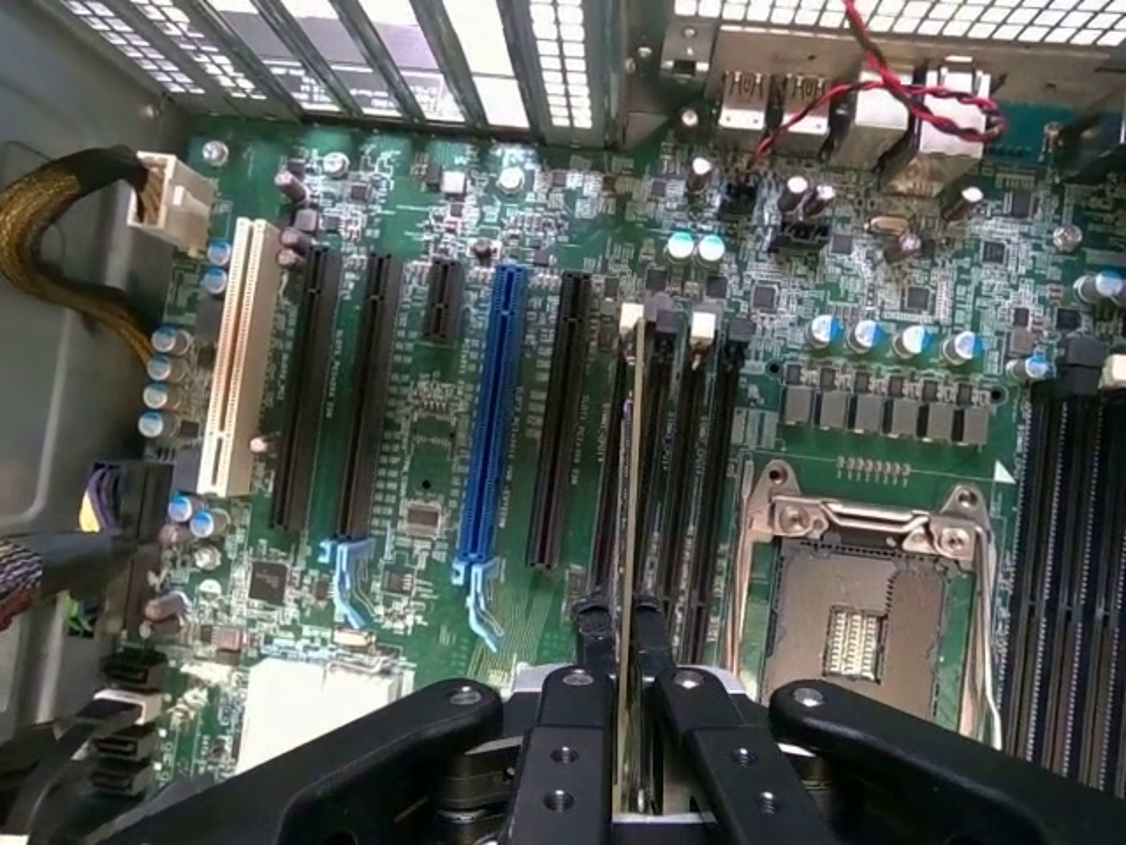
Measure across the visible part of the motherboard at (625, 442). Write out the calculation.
Actual span ≈ 27.5 cm
Opposite edges: (150, 451), (1028, 435)
Apparent span = √((1028 − 150)² + (451 − 435)²) = 878 px
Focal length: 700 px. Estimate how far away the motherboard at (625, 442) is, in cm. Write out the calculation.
Depth = focal length × actual span / apparent span = 700 × 27.5 / 878 = 21.9 cm
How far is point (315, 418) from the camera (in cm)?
21.9
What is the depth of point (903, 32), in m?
0.176
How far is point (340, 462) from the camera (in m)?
0.219
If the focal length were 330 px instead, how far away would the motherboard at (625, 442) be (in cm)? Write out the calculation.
Depth = focal length × actual span / apparent span = 330 × 27.5 / 878 = 10.3 cm
